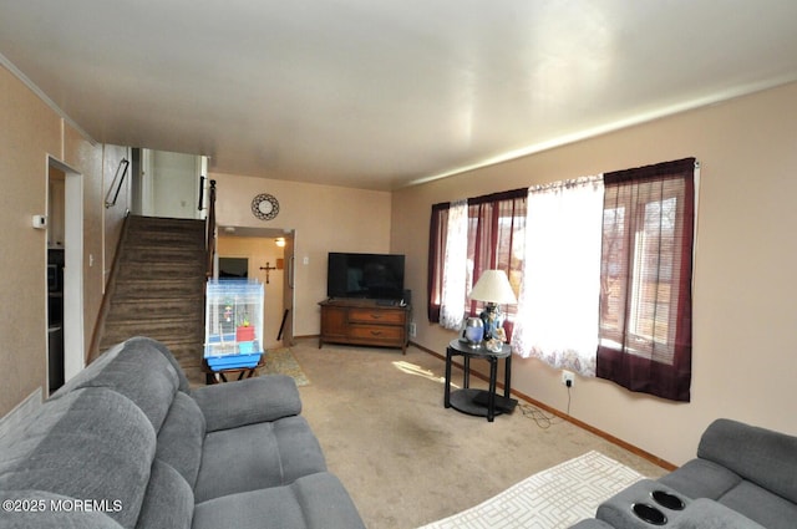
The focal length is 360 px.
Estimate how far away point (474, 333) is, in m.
3.398
